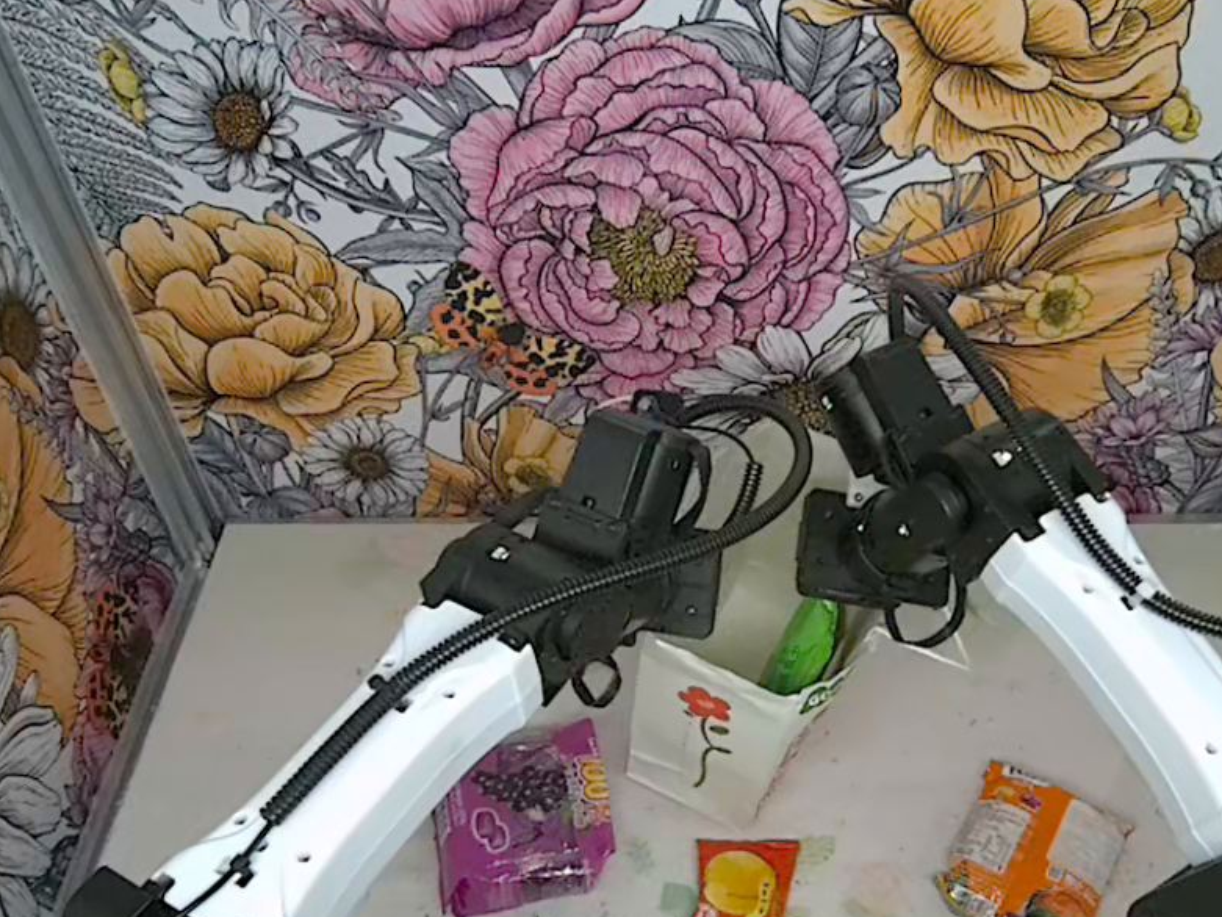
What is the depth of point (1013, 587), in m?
0.600
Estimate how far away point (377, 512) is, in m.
1.263
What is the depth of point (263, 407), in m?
1.149
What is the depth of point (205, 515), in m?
1.225
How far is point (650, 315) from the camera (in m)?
1.076
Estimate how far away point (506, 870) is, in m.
0.915
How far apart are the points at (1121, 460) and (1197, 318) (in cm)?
17.4
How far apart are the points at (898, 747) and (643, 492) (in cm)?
51.3
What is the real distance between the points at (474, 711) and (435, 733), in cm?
1.9
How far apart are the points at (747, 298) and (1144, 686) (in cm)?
62.6
